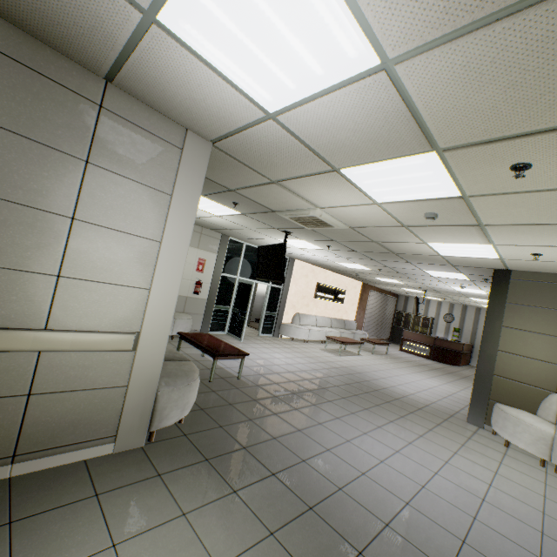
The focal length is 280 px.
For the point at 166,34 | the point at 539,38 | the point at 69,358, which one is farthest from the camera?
the point at 69,358

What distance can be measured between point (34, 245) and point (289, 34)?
7.62 feet

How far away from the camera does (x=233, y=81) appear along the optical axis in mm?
2016

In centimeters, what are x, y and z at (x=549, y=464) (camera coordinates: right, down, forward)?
(448, 307, 460)

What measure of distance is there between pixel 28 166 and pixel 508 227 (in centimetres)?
508

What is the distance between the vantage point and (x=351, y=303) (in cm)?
1506

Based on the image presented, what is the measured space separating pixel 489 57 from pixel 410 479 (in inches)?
159

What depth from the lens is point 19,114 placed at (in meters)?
2.01

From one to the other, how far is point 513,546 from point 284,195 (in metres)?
4.58

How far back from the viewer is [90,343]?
8.01 feet

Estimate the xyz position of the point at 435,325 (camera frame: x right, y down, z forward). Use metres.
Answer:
(9.75, 2.94, 17.28)

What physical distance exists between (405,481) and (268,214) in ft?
15.0

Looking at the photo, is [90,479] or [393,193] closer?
[90,479]

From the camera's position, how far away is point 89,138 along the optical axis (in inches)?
91.0

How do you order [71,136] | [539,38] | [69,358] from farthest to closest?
1. [69,358]
2. [71,136]
3. [539,38]

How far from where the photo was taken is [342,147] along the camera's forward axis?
257 centimetres

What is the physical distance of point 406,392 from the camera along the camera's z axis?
7.10m

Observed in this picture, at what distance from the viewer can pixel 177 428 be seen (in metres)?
3.35

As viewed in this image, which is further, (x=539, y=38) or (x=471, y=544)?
(x=471, y=544)

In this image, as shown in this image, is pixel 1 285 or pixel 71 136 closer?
pixel 1 285

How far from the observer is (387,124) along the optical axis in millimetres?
2121

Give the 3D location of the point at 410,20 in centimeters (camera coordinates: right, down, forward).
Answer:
(64, -125, 135)

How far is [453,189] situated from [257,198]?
2806 millimetres
